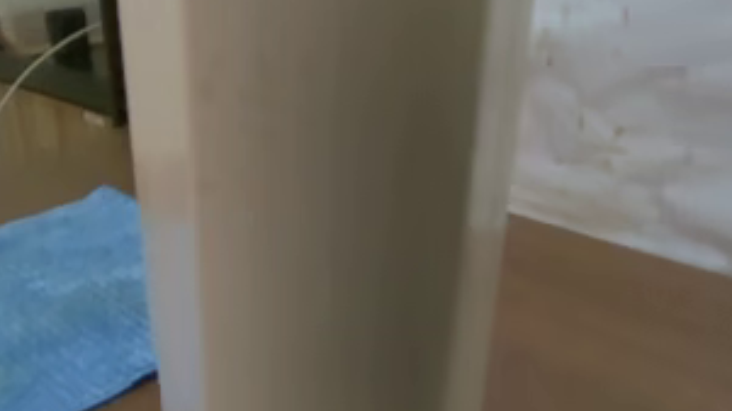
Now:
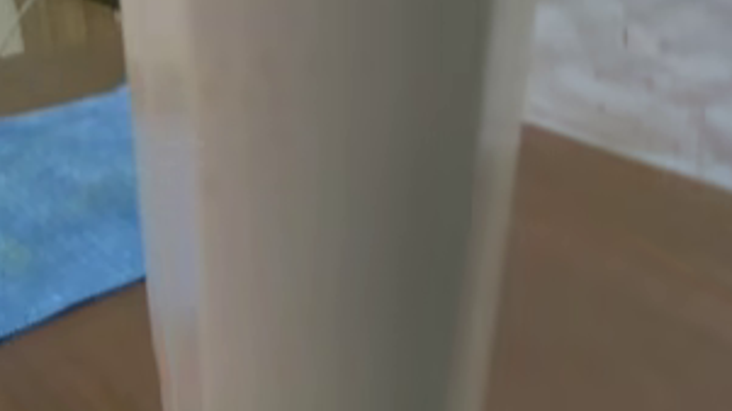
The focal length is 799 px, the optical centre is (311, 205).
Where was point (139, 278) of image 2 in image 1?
[123, 389]
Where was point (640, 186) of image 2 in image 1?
[607, 266]
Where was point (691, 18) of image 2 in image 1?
[640, 102]
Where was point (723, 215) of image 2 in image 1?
[690, 291]
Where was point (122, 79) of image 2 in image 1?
[93, 184]
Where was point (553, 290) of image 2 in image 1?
[529, 381]
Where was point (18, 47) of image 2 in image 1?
out of view
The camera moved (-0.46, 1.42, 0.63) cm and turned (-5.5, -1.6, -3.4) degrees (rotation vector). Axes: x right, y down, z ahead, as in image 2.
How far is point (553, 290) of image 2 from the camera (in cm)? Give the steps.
Match in image 1: (529, 381)
Lens distortion: small
Corrected for the turn = (529, 381) rotated by (5.5, 1.6, 3.4) degrees = (541, 316)
Parallax in y = 316 - 290 = 26 px
Pixels from centre = 316 - 205 = 111 px
Depth = (focal length * move down - pixels from centre * move ahead) / parallax = (799 * 1.42 - 111 * 0.63) / 26 = (1134.58 - 69.93) / 26 = 1064.65 / 26 = 40.9 cm
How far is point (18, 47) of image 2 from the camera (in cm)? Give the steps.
Match in image 1: out of view, so can't triangulate
Estimated depth: about 165.6 cm
